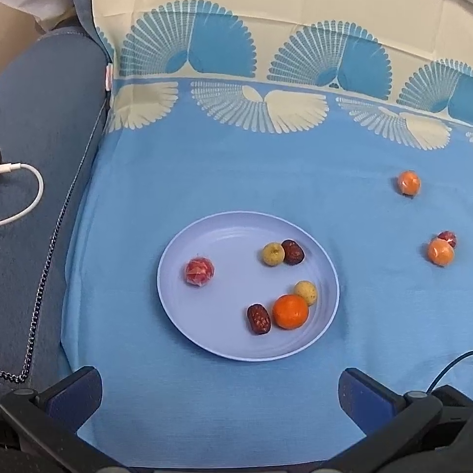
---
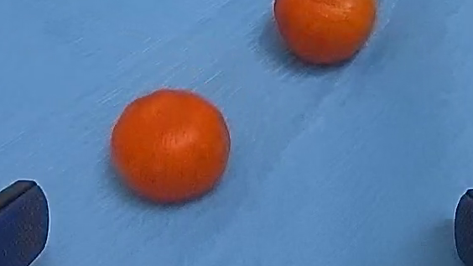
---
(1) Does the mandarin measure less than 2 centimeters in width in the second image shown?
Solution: no
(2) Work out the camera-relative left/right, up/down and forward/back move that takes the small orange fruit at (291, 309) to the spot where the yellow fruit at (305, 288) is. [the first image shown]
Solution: right: 1.9 centimeters, then up: 2.2 centimeters, then forward: 2.0 centimeters
